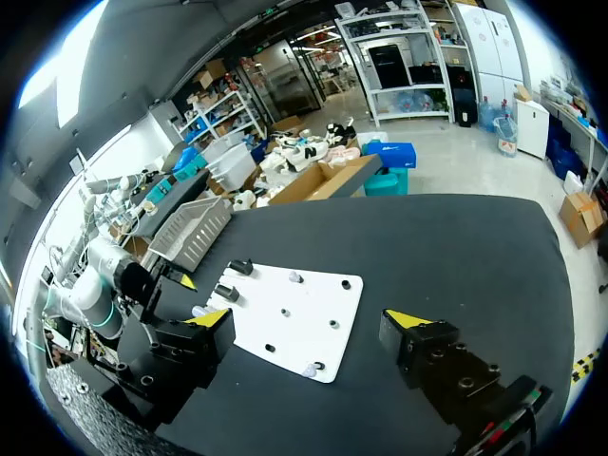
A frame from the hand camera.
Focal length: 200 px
Input: Is the separation between the point at (398, 120) and the camera under 40 inches? (yes/no)
Output: no
Input: Give me the direct distance from the point at (398, 120) to the point at (186, 122). Round it. Spell it out.
Output: one hundred eighty-eight inches
Input: How far is the point at (398, 183) from where the picture was taken? Round it. Spell it out.
Output: forty-three inches
